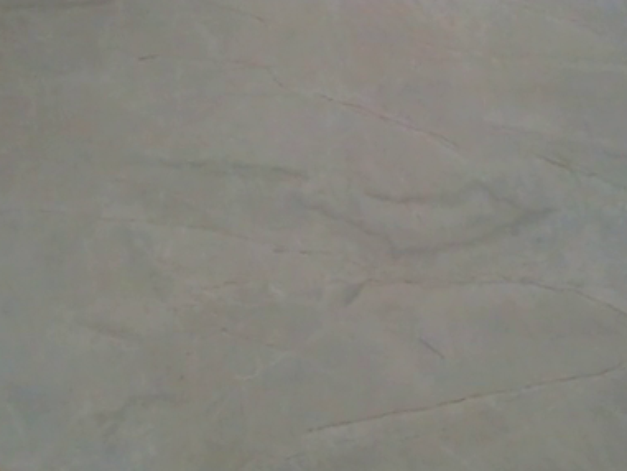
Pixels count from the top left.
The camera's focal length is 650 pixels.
Query: I need to know: is the spot at 292,345 over 5.7 inches from the camera?
Result: Yes.
Query: how far apart the spot at 583,12 and the spot at 438,389
(in inches)
Result: About 9.0 inches.
Query: Of the two, the spot at 13,0 and the spot at 438,389, which one is farther back?
Result: The spot at 13,0.
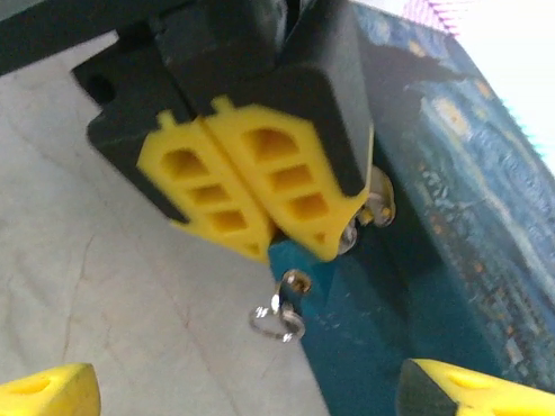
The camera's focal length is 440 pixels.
Query: I need to know: is the spot at 310,263 over 11 inches from the camera?
Result: No.
Query: how far apart the spot at 109,247 and the spot at 310,263
(in inches)
Result: About 2.9 inches.
Query: Of the two, the spot at 249,343 and the spot at 142,132, which one is farther back?
Result: The spot at 249,343.
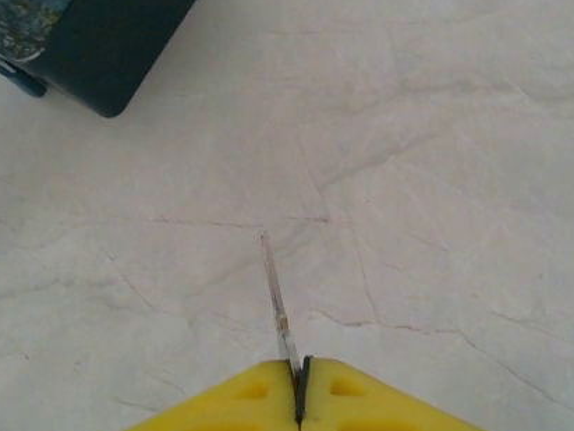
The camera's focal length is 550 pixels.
Query: I need to know: is the spot at 353,184 over 19 inches from the camera?
Result: No.
Query: how far apart the spot at 187,232 and the spot at 279,236
(in inches)
Result: About 2.2 inches.
